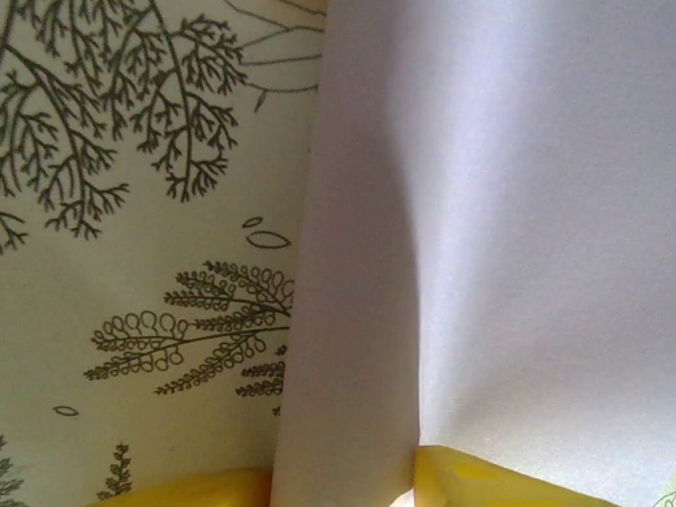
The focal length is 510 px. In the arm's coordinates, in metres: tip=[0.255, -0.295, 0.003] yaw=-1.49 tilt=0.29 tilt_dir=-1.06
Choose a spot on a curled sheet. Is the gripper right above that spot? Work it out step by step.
Curled sheet: at (520, 270)
Spot straight below the gripper: (335, 473)
Gap right in the image ~ 0.033 m
Gap up in the image ~ 0.036 m
Image right, in the arm's axes = (cos(yaw), sin(yaw)) = (cos(-1.49), sin(-1.49)) = (0.081, -0.997)
Image up, in the arm's axes = (-sin(yaw), cos(yaw)) = (0.997, 0.081)
Move = gap right * image right + gap up * image up = 0.033 * (0.081, -0.997) + 0.036 * (0.997, 0.081) = (0.039, -0.030) m
New position = tip + move = (0.255, -0.295) + (0.039, -0.030) = (0.294, -0.325) m
Distance to move = sqrt(0.039**2 + (-0.030)**2) = 0.049 m
Lined up (within 0.02 m)? 0.049 >= 0.02, so no
